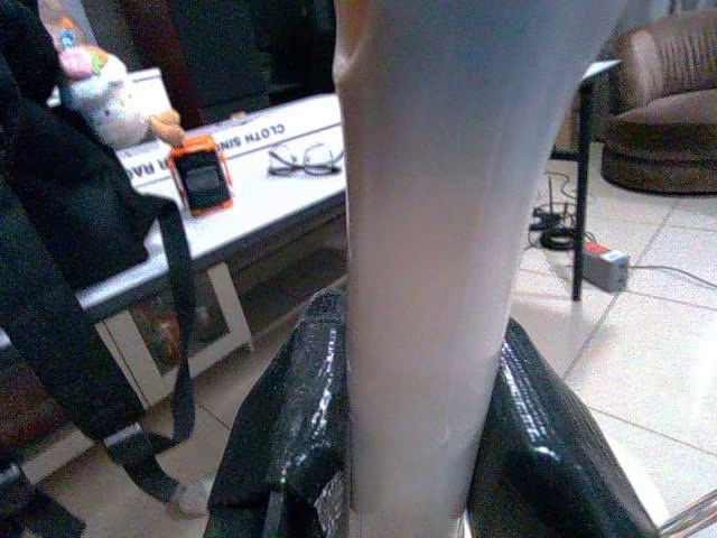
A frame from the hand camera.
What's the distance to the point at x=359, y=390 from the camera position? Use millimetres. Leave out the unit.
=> 63
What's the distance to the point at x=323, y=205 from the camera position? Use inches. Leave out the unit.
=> 21.6
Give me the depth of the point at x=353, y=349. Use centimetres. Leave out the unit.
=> 6.2
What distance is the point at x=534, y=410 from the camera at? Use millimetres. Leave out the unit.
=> 58
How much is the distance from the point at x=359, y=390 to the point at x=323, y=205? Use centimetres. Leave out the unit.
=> 49.7
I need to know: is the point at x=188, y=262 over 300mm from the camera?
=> yes
